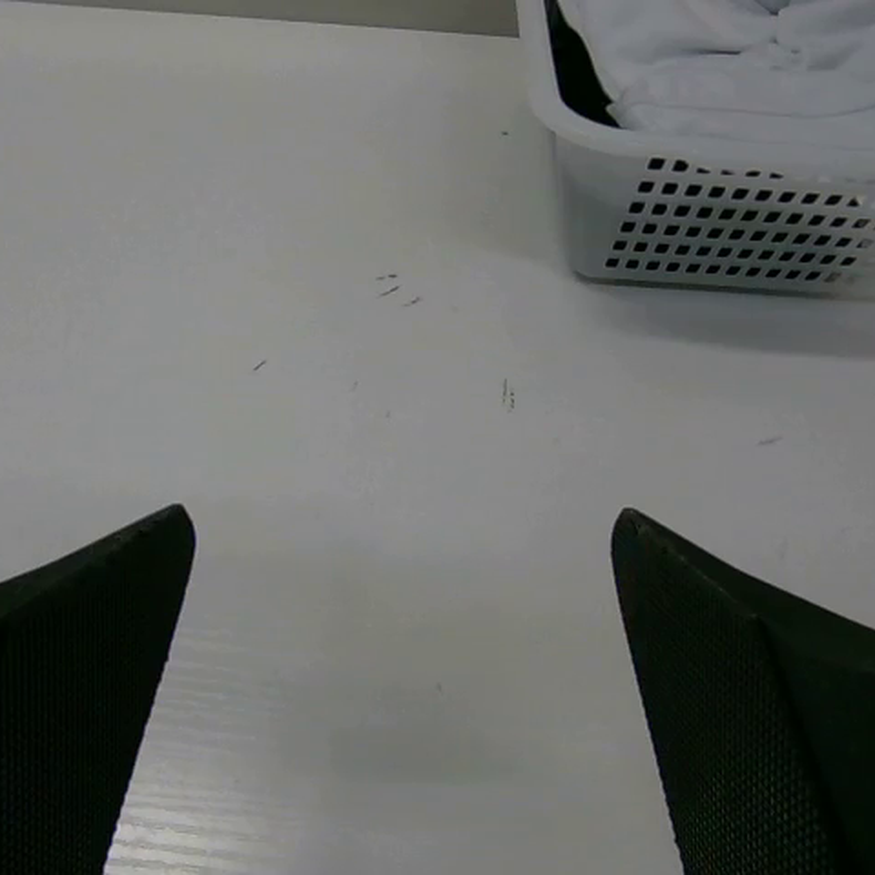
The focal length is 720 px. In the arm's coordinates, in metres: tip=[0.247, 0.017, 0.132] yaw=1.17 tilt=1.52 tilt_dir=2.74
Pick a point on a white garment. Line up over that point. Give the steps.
White garment: at (855, 73)
Going straight down, the gripper lands at: (405, 700)
Gap right in the image ≈ 0.248 m
Gap up in the image ≈ 0.331 m
Image right, in the arm's axes = (cos(yaw), sin(yaw)) = (cos(1.17), sin(1.17)) = (0.390, 0.921)
Image up, in the arm's axes = (-sin(yaw), cos(yaw)) = (-0.921, 0.390)
Move = gap right · image right + gap up · image up = 0.248 · (0.390, 0.921) + 0.331 · (-0.921, 0.390) = (-0.208, 0.357) m
Target = tip + move = (0.247, 0.017) + (-0.208, 0.357) = (0.039, 0.374) m
Distance to move = √((-0.208)² + 0.357²) = 0.413 m
Lined up already (within 0.02 m)? 0.413 ≥ 0.02, so no
